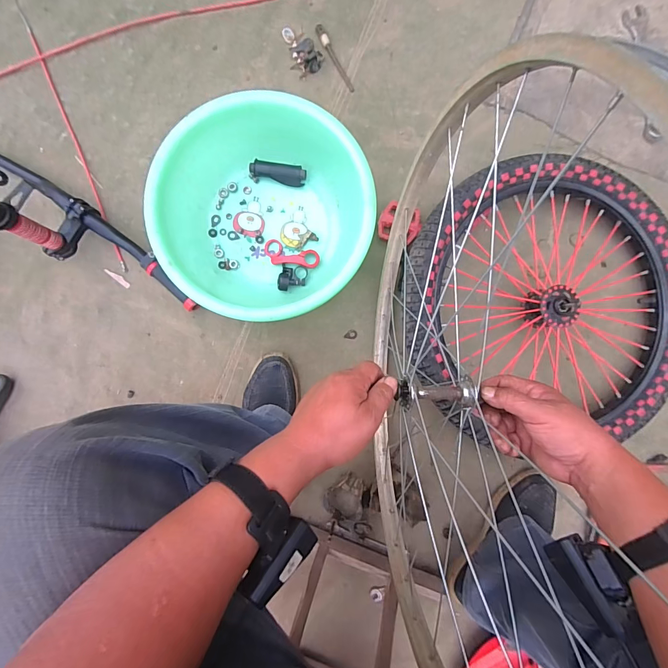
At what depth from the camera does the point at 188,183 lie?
0.61 meters

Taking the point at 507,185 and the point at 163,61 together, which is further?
the point at 163,61

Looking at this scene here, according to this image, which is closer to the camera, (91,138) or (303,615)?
(303,615)

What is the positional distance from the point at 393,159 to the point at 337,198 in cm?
13.2

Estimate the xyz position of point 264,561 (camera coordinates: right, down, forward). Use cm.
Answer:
(-5.6, 18.2, 29.1)

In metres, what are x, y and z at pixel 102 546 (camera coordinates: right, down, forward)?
(-0.160, 0.147, 0.252)

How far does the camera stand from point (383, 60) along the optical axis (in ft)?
2.25

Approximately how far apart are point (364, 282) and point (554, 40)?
485 mm

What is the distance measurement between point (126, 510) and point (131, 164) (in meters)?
0.67

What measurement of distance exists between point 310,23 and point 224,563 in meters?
0.86

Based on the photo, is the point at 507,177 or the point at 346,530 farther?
the point at 346,530

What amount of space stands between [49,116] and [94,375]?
50.6 centimetres

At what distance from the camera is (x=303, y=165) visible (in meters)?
0.67

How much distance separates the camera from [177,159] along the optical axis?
0.58m

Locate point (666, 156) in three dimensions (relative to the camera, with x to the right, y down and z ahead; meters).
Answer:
(0.600, -0.320, 0.655)

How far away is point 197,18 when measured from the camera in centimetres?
69.1

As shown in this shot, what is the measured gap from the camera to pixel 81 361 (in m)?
0.70

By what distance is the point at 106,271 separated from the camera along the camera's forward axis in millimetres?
700

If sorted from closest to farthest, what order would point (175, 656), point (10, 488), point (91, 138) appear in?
point (175, 656) < point (10, 488) < point (91, 138)

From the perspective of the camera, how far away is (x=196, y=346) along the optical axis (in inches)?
27.57

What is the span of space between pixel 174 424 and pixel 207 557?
191 millimetres

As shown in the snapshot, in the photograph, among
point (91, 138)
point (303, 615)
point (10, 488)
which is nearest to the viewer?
point (10, 488)

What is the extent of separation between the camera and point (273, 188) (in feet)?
2.24
